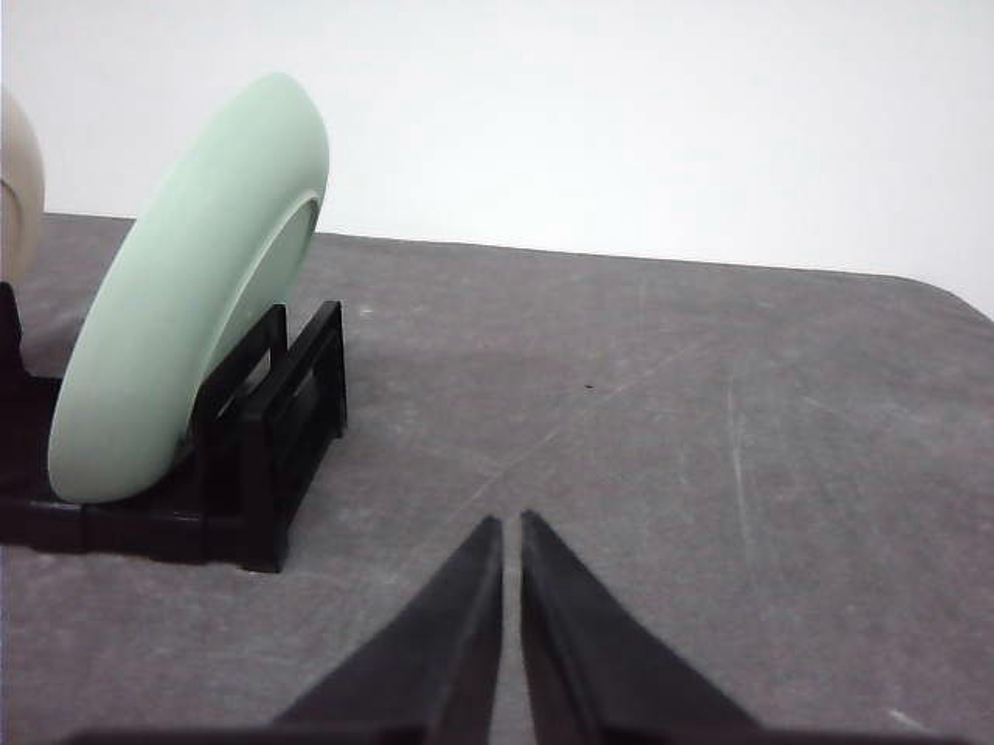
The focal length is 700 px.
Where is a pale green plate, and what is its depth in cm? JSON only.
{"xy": [215, 252], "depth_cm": 23.6}
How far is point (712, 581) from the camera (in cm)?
31.8
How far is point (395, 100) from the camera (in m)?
0.673
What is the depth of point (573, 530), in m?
0.340
